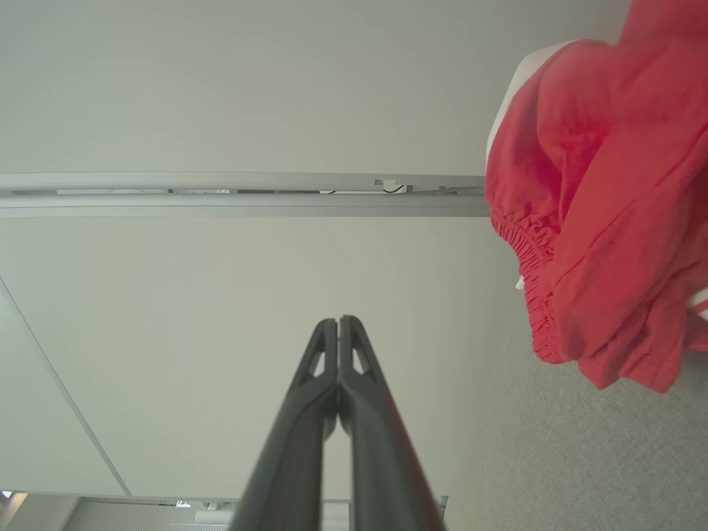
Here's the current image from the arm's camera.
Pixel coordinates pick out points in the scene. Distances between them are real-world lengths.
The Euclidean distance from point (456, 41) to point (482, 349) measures 58.1 cm.
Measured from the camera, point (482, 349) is 80.1 cm away.
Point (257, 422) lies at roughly 94.3 cm from the camera.
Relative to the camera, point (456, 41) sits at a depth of 54.1 cm.
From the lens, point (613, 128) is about 16.6 cm away.
